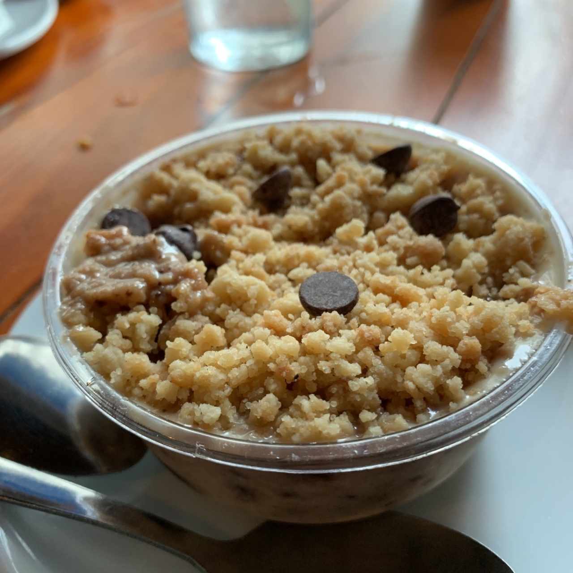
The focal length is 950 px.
### Any idea how far the glass base at pixel (249, 49) is from point (312, 225), in m? Just the number.
0.179

### Between point (358, 326) and point (158, 177), how much farther out is the latter, in m? Just the number.
0.056

### Quick one: depth of the glass base, in m? Just the number.
0.465

### What is the depth value of point (312, 225), in m? Just the number.
0.317

### Tell me the distance from the viewpoint to point (9, 241). Give it in m. Just the number.
0.382

